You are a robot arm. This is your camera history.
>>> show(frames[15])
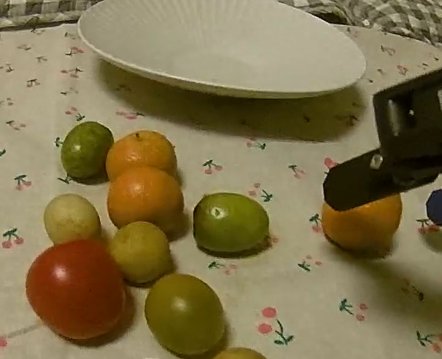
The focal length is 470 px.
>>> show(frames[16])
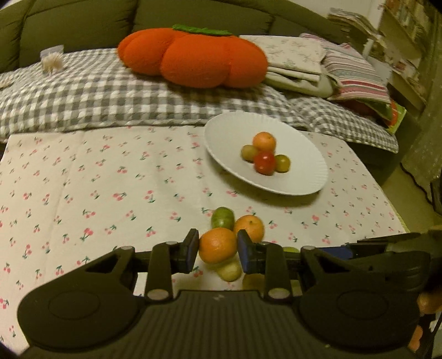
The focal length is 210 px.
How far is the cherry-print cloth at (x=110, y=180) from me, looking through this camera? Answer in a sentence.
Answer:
The cherry-print cloth at (x=110, y=180) has a depth from the camera of 25.3 centimeters.
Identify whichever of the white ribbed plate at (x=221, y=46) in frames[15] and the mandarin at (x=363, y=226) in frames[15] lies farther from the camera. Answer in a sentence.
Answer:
For the white ribbed plate at (x=221, y=46) in frames[15] versus the mandarin at (x=363, y=226) in frames[15], the deeper object is the white ribbed plate.
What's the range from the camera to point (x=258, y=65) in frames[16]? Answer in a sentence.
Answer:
The camera sees point (x=258, y=65) in frames[16] at a depth of 37.5 centimeters.
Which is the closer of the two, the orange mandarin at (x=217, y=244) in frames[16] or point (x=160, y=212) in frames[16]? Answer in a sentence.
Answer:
Checking the orange mandarin at (x=217, y=244) in frames[16] against point (x=160, y=212) in frames[16], the one with less depth is the orange mandarin at (x=217, y=244) in frames[16].
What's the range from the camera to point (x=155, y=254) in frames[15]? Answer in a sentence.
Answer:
The z-distance from the camera to point (x=155, y=254) in frames[15] is 18.8 centimeters.
